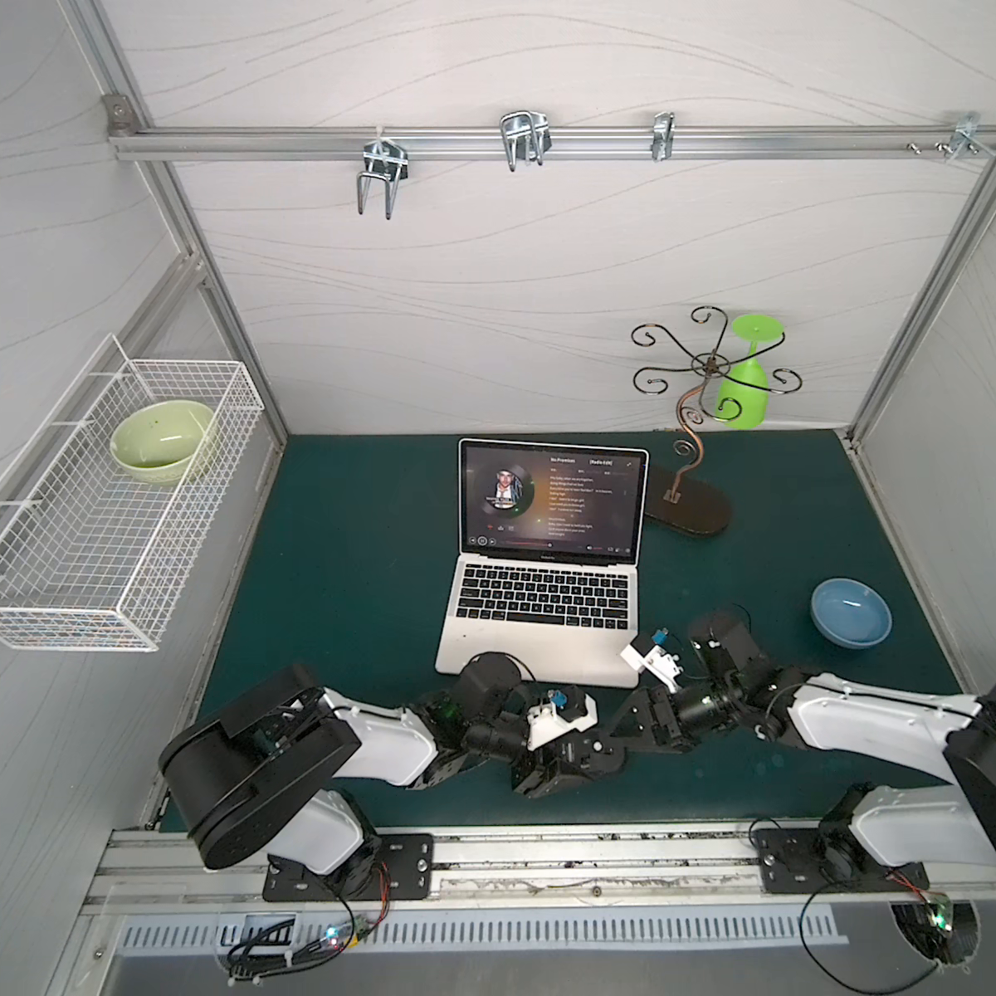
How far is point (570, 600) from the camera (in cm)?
98.8
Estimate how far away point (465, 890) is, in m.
0.74
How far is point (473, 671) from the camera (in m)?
0.69
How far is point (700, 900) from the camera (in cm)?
73.5
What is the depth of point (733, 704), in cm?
70.2
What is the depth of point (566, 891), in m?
0.75
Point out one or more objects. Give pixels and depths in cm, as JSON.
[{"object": "white wire basket", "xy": [145, 453], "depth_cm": 75.7}, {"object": "brown copper cup holder stand", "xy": [678, 498], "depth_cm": 111.6}, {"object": "green ceramic bowl", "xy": [157, 442], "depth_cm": 74.8}, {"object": "blue bowl", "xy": [851, 612], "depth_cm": 97.5}, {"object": "aluminium base rail", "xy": [703, 872], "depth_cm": 75.3}, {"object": "green plastic goblet", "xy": [744, 388], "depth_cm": 86.2}]
